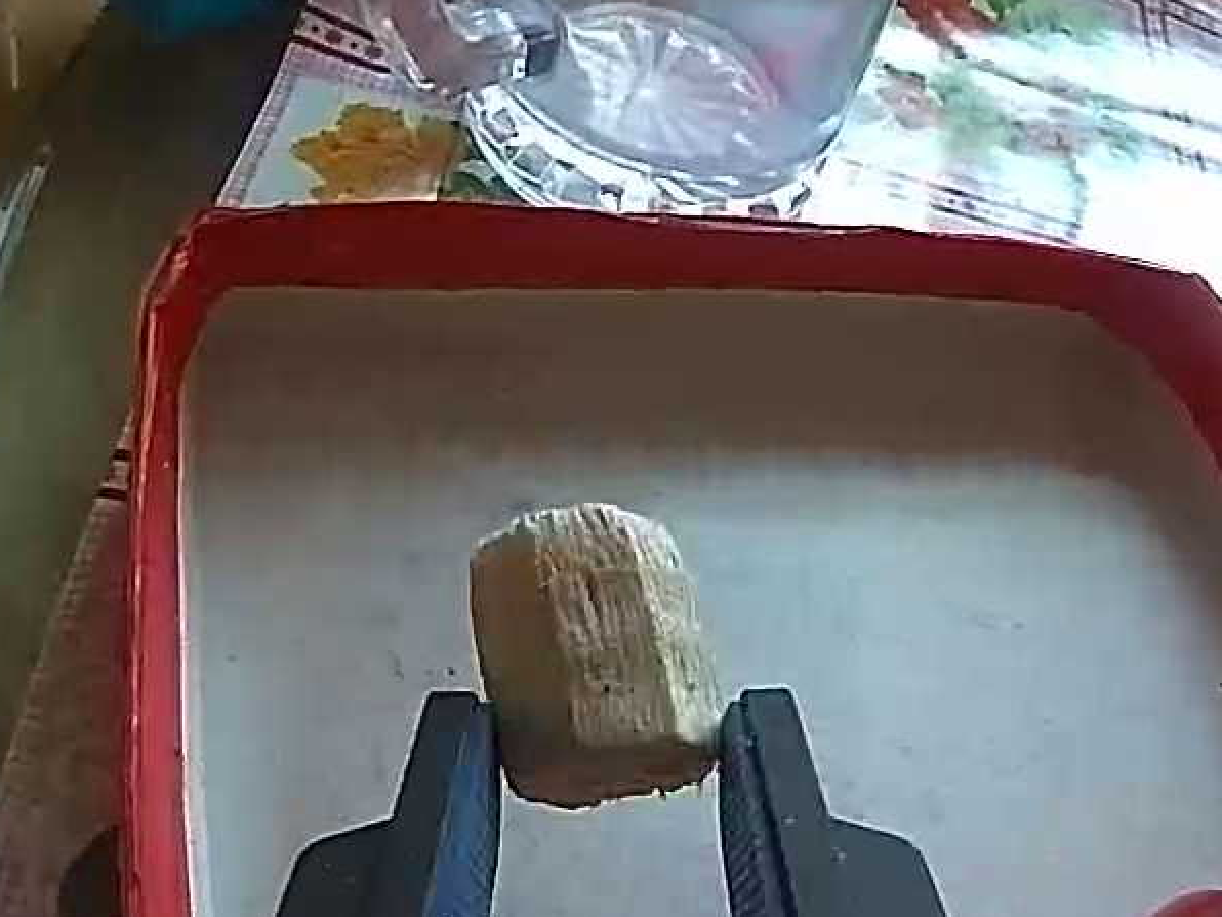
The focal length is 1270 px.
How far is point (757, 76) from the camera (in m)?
0.23
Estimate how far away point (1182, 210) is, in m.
0.31
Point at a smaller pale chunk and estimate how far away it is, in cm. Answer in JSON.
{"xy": [591, 647], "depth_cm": 12.0}
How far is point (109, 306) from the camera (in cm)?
21.6
